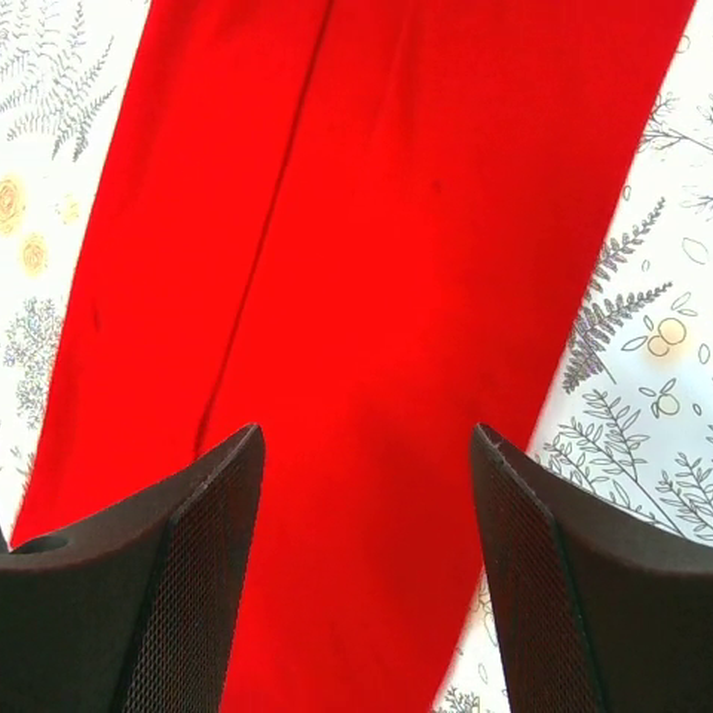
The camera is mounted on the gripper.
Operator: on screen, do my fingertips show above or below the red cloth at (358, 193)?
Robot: Below.
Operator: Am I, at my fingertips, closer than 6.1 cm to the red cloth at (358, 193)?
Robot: No.
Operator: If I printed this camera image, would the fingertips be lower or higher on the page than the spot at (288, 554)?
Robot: Higher.
